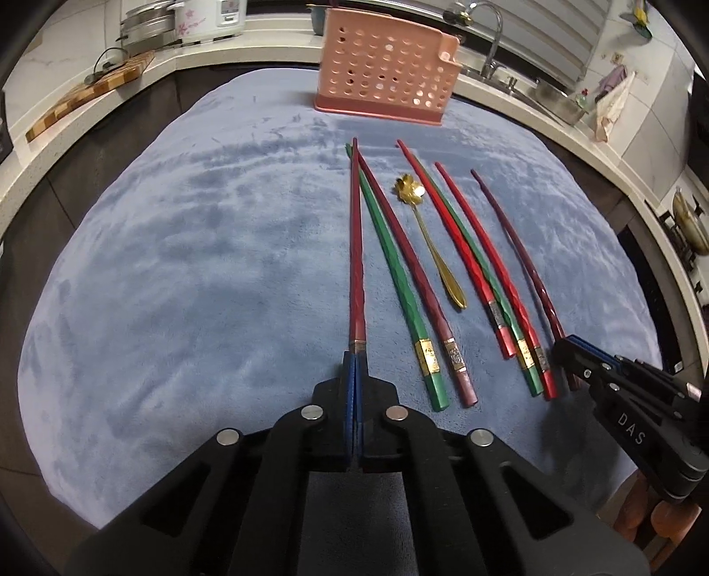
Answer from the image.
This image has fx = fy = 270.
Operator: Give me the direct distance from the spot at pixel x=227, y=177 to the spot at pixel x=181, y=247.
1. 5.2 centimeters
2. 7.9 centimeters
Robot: 2
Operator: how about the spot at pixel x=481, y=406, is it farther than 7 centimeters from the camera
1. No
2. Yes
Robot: 2
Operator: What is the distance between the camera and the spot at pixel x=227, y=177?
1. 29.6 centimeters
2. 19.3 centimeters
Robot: 2
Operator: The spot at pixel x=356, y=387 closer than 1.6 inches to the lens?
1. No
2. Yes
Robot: 1
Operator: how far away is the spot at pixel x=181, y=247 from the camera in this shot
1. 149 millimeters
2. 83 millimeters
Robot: 1
